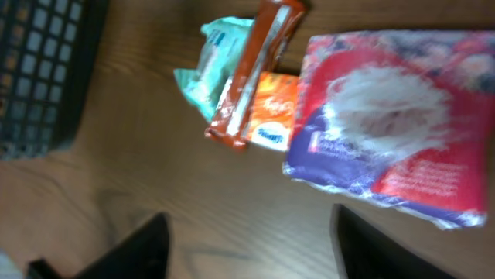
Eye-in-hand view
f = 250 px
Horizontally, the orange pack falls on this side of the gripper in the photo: right
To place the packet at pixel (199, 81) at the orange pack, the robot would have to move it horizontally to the right in the image.
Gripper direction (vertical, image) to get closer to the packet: up.
